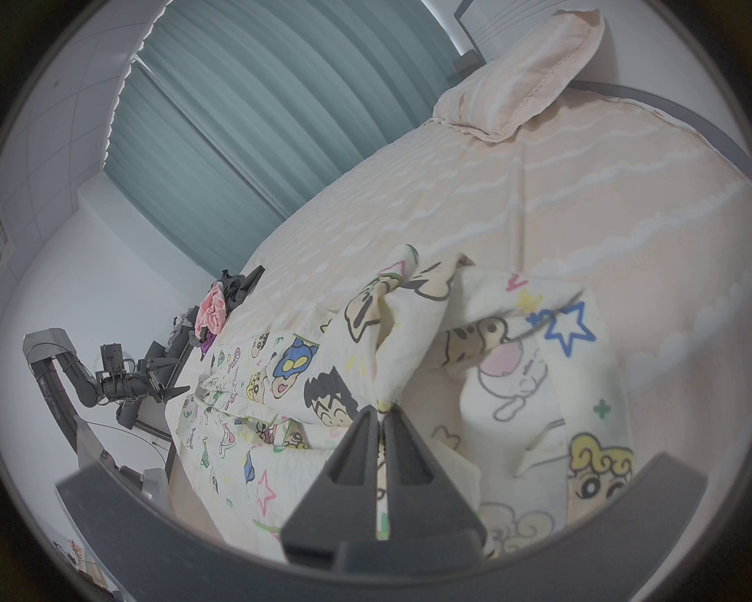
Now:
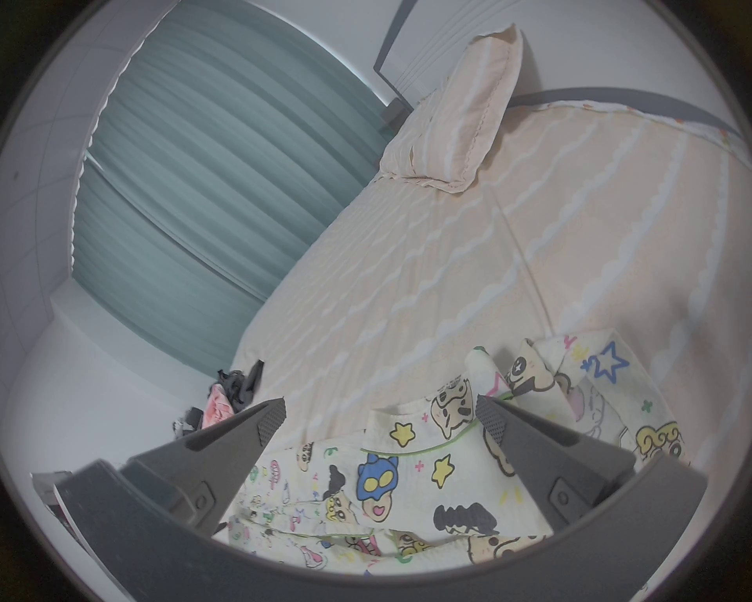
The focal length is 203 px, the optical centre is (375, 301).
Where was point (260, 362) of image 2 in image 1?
[261, 268]
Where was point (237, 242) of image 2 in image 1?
[273, 155]
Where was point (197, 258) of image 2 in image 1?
[231, 164]
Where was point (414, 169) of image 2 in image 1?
[460, 115]
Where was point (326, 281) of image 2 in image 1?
[341, 204]
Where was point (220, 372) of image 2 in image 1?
[224, 271]
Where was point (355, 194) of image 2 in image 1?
[402, 133]
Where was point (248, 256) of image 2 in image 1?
[281, 172]
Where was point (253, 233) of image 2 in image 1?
[291, 150]
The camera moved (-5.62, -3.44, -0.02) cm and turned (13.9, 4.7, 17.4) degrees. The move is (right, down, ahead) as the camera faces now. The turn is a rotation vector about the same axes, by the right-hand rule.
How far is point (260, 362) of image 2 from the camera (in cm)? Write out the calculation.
Match in image 1: (261, 268)
Lens distortion: too large to triangulate
Depth by eye ≈ 59.3 cm
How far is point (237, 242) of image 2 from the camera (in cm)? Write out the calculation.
Match in image 1: (273, 155)
Lens distortion: too large to triangulate
Depth by eye ≈ 134.1 cm
